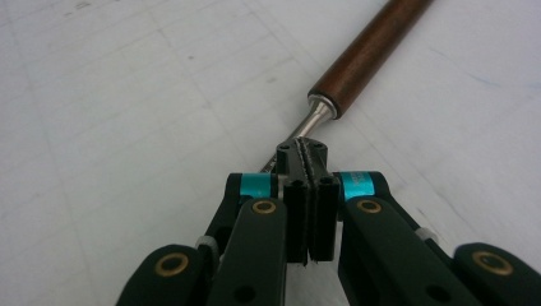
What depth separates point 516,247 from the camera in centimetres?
9.4

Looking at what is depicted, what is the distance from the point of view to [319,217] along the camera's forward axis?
0.074m

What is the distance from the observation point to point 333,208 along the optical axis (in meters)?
0.073

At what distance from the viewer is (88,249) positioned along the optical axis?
0.339 ft

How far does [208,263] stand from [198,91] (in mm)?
89

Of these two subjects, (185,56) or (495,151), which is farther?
(185,56)

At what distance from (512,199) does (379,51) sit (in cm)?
7.6

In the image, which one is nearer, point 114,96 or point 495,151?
point 495,151

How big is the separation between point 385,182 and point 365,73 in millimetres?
59

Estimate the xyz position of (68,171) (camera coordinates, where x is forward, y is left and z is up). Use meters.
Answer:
(0.117, 0.086, -0.008)

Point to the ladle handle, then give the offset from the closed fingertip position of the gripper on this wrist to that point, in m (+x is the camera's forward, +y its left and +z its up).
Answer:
(370, 54), offset (0.006, -0.034, 0.049)

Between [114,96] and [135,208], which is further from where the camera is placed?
[114,96]

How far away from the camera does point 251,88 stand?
0.423ft

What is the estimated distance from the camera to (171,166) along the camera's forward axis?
4.53 inches

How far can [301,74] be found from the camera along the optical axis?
0.130m

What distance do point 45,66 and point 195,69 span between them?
0.081 metres

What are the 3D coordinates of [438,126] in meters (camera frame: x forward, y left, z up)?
(0.115, -0.070, 0.011)

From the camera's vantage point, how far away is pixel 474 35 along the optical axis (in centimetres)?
13.4
